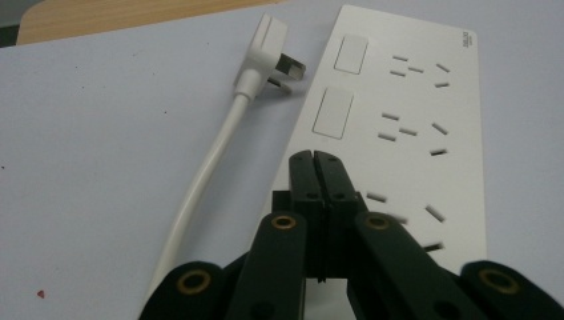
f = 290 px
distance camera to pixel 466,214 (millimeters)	114
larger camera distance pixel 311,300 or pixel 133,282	pixel 133,282
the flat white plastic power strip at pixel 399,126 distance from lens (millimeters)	136
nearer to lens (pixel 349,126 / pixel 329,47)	pixel 349,126
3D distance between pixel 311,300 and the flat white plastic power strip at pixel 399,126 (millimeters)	90
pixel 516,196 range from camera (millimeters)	146
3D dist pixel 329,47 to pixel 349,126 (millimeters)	56
